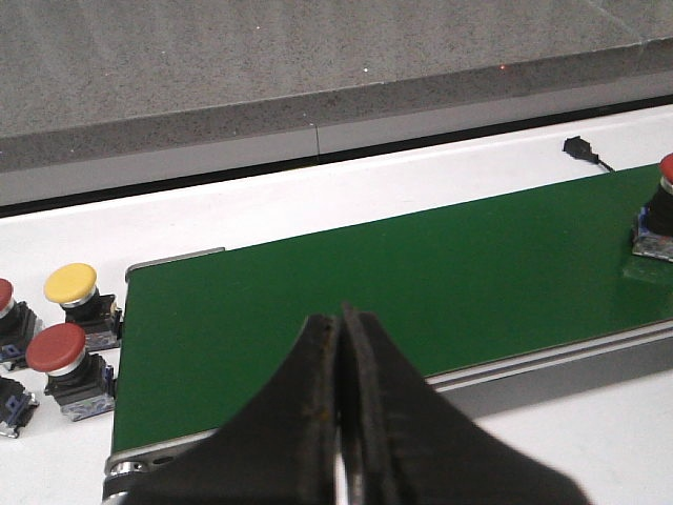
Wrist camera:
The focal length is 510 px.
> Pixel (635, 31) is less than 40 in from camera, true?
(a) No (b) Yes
(b) Yes
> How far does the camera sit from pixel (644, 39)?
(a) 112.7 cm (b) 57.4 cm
(b) 57.4 cm
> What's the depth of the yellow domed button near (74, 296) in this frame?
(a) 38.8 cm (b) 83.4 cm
(a) 38.8 cm
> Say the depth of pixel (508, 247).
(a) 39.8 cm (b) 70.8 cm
(a) 39.8 cm
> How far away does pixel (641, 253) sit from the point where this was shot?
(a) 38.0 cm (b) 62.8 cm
(a) 38.0 cm
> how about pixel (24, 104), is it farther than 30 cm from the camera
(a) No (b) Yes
(b) Yes
